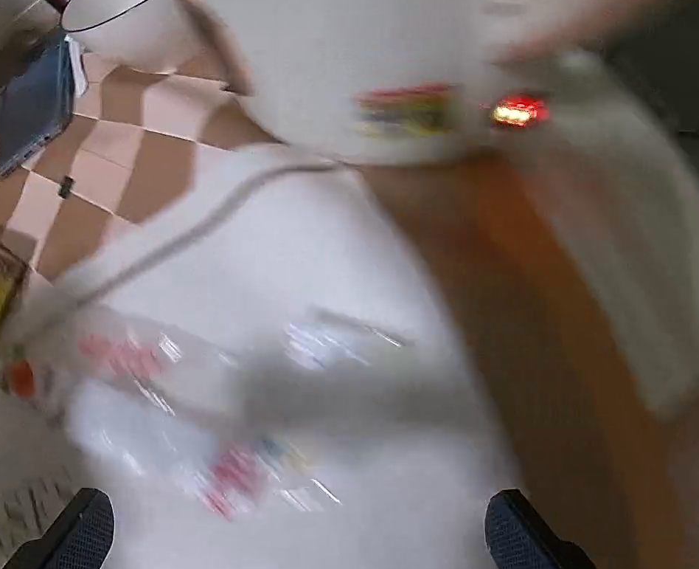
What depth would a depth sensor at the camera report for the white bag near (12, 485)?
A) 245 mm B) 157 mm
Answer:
B
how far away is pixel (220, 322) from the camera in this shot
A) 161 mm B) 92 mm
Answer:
A
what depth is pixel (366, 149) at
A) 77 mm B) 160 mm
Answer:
B
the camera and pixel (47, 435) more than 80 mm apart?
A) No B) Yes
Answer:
B
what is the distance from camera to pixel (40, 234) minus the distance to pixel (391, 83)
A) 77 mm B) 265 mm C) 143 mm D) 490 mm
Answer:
A
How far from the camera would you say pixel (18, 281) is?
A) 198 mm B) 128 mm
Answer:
A
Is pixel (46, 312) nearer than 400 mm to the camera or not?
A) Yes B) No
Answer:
A
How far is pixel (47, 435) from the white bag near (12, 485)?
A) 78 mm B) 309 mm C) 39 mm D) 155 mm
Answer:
C
